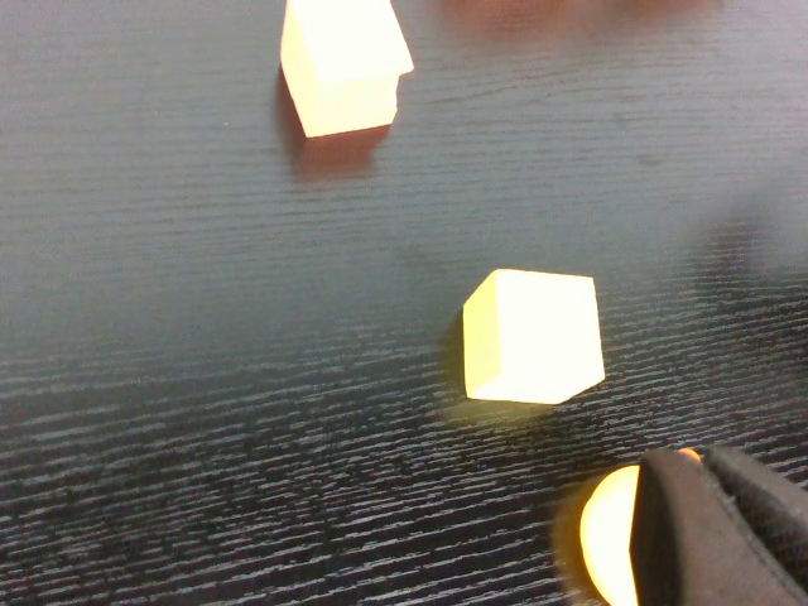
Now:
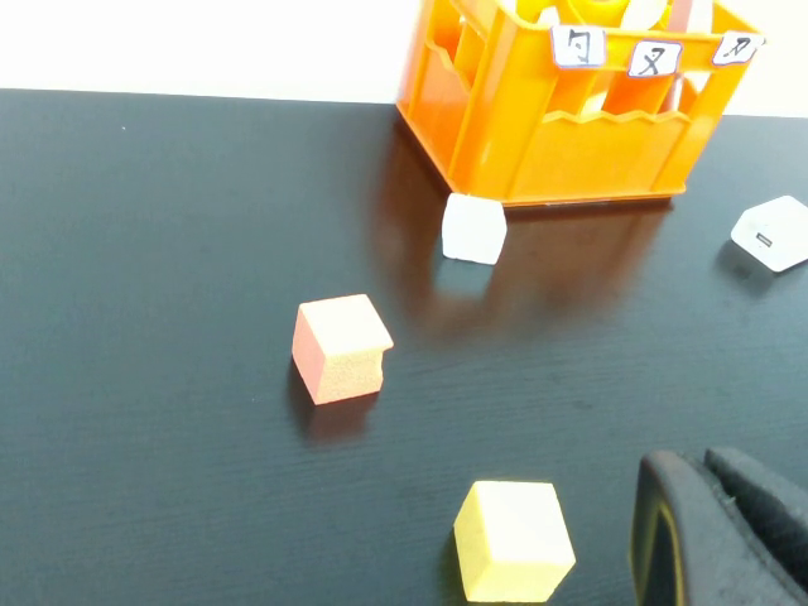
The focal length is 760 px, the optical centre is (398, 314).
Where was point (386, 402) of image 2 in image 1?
[399, 139]
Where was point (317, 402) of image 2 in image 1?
[309, 133]
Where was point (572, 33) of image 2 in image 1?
out of view
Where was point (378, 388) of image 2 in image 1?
[389, 120]
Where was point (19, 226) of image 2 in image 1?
out of view
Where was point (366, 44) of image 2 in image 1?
out of view
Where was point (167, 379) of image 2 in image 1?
[114, 84]
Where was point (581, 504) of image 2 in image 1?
[622, 289]
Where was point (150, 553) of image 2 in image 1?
[90, 316]
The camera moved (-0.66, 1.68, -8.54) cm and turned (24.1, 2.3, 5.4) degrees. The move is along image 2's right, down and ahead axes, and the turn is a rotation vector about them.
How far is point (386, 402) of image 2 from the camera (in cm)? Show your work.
Match in image 1: (399, 139)
Lens distortion: small
Corrected for the turn = (399, 139) rotated by (-24.1, -2.3, -5.4) degrees = (367, 465)
Disparity in y = 465 - 402 = 63 px
Pixels from centre = 465 - 314 = 151 px
Depth = (focal length · move down - pixels from centre · move ahead) / disparity = (760 · 1.68 - 151 · (-8.54)) / 63 = (1276.8 - (-1289.54)) / 63 = 2566.34 / 63 = 40.7 cm
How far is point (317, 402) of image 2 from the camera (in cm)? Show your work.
Match in image 1: (309, 133)
Lens distortion: small
Corrected for the turn = (309, 133) rotated by (-24.1, -2.3, -5.4) degrees = (277, 468)
Disparity in y = 468 - 402 = 66 px
Pixels from centre = 468 - 314 = 154 px
Depth = (focal length · move down - pixels from centre · move ahead) / disparity = (760 · 1.68 - 154 · (-8.54)) / 66 = (1276.8 - (-1315.16)) / 66 = 2591.96 / 66 = 39.3 cm
